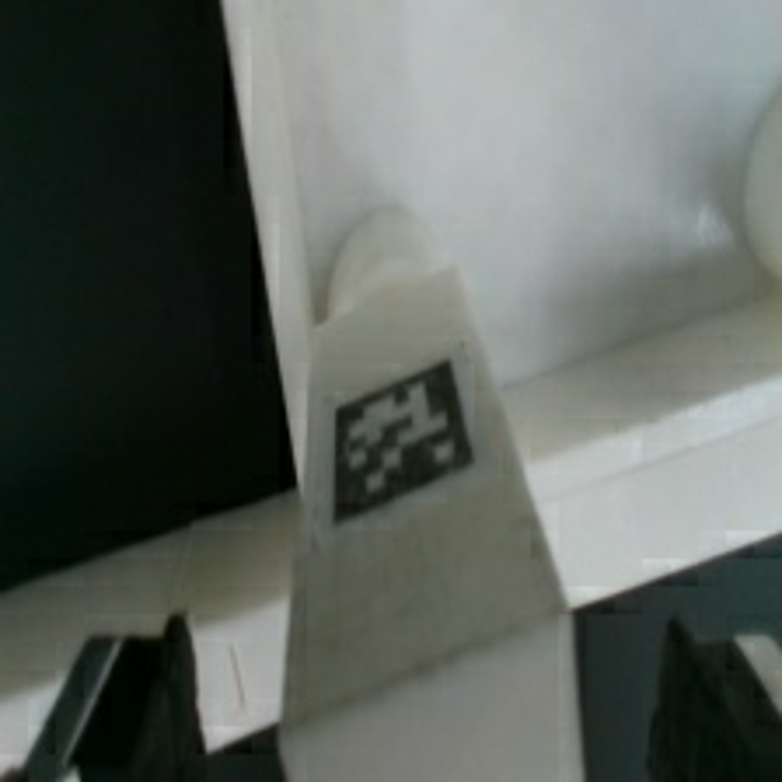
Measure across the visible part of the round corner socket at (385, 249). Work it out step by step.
Real size ≈ 2.5 cm
Edge pixels: (333, 274), (429, 230)
Apparent size = √((429 − 333)² + (274 − 230)²) = 106 px
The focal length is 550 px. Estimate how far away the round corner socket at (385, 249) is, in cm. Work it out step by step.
Distance from the camera = focal length × real size ÷ apparent size = 550 × 2.5 ÷ 106 = 13.0 cm
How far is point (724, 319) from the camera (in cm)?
15.8
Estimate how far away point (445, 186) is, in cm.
14.5
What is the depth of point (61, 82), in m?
0.132
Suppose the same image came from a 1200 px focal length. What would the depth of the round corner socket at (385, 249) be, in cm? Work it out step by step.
Distance from the camera = focal length × real size ÷ apparent size = 1200 × 2.5 ÷ 106 = 28.3 cm
